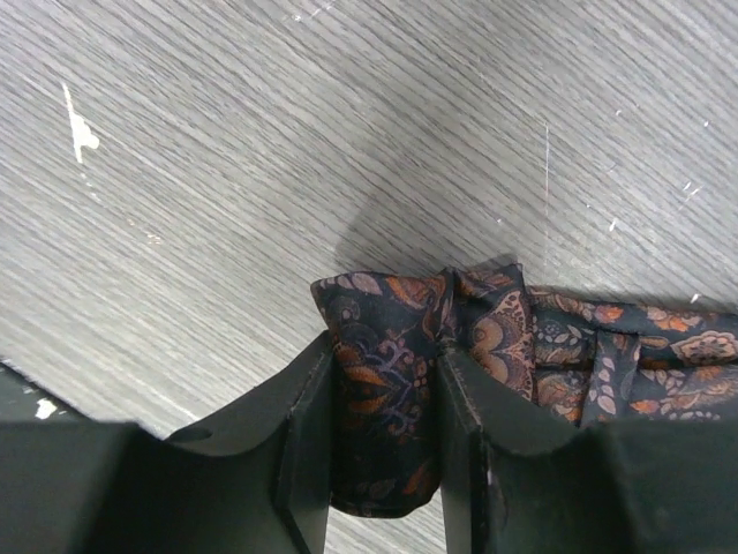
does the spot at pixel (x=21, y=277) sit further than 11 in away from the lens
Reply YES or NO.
NO
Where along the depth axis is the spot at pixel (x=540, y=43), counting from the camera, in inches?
5.2 in
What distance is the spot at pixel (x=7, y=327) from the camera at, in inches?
7.6 in
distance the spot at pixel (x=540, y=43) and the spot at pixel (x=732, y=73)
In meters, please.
0.051 m
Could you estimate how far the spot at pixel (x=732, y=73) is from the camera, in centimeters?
12.5 cm
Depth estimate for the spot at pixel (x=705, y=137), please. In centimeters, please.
13.1 cm
